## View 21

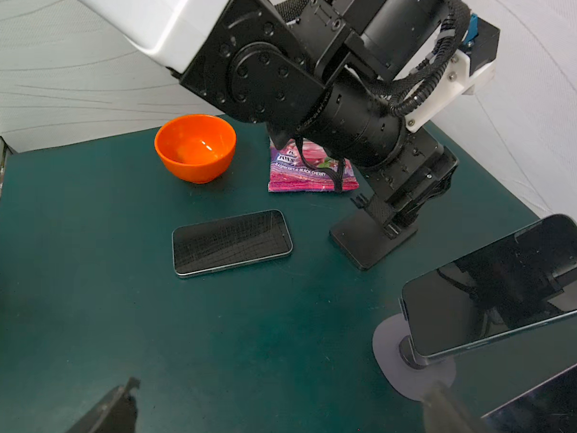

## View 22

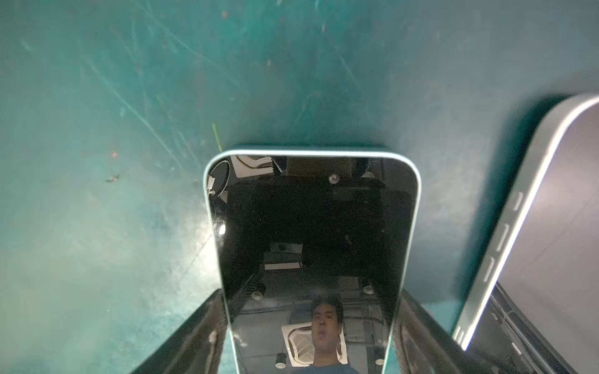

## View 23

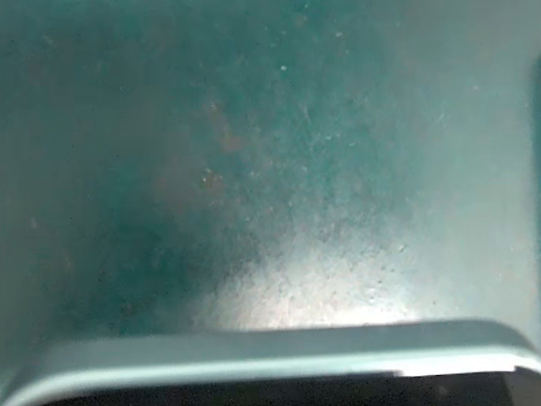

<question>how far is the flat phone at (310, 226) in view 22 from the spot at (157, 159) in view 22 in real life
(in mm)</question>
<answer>Approximately 62 mm</answer>
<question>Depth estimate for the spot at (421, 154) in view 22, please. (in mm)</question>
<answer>Approximately 76 mm</answer>
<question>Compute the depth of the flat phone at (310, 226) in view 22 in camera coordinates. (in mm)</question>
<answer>Approximately 77 mm</answer>
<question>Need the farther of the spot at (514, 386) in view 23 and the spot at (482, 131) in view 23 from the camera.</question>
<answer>The spot at (482, 131) in view 23</answer>
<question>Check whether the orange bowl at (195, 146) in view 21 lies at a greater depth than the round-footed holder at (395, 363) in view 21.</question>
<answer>Yes</answer>
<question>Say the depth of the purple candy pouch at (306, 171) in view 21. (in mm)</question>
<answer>Approximately 481 mm</answer>
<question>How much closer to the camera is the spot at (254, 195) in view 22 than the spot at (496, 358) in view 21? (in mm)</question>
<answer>280 mm</answer>
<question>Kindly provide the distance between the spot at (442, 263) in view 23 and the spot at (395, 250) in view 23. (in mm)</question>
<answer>Approximately 21 mm</answer>
